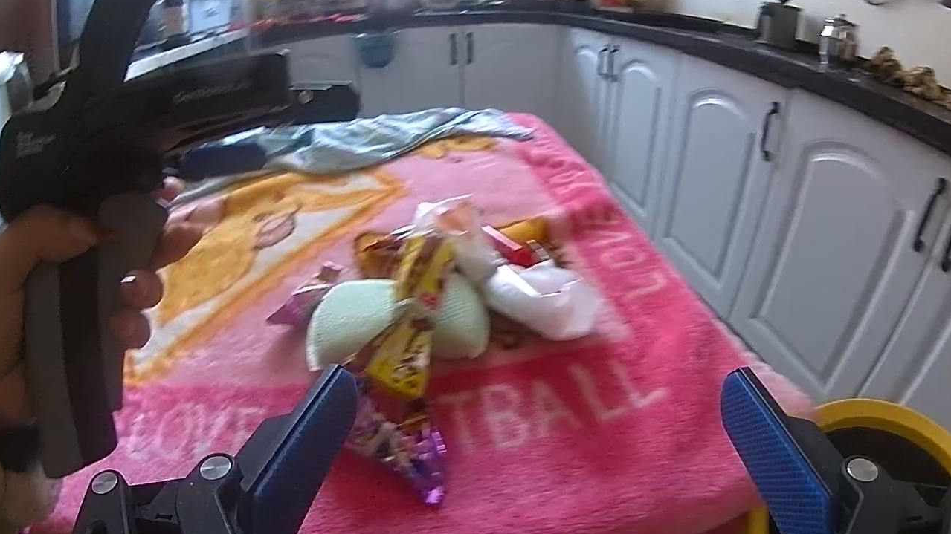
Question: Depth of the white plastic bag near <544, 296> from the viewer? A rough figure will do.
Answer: It's about 31 centimeters away.

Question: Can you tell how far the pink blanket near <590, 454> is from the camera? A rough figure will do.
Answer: I'd say 26 centimeters.

